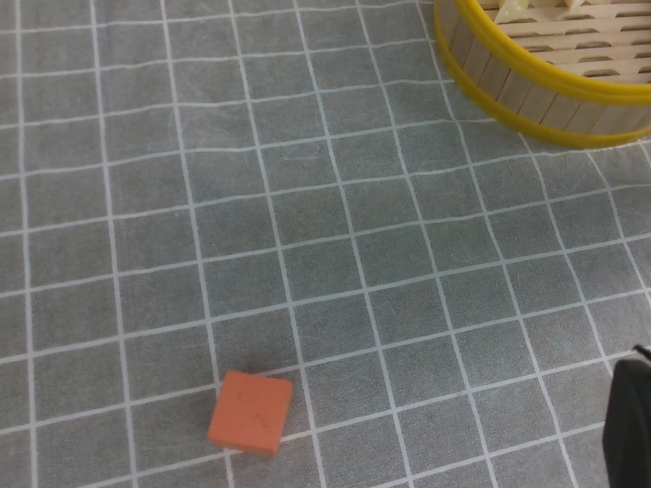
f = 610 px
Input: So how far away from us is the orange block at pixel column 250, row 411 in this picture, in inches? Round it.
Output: 12 in
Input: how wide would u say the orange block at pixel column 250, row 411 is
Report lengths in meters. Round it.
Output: 0.04 m
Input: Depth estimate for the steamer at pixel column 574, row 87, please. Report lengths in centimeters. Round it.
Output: 41 cm
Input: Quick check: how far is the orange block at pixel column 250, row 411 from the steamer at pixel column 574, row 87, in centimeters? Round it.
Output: 29 cm
